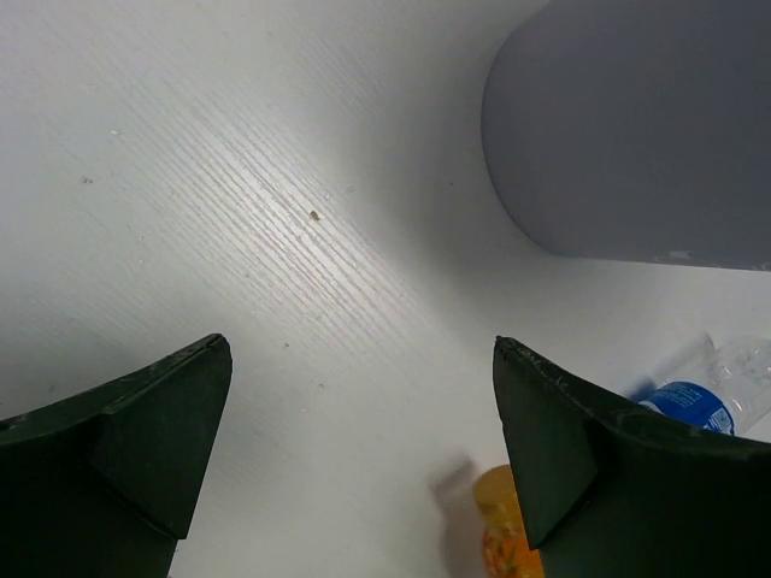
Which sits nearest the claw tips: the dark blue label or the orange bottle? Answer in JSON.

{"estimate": "orange bottle"}

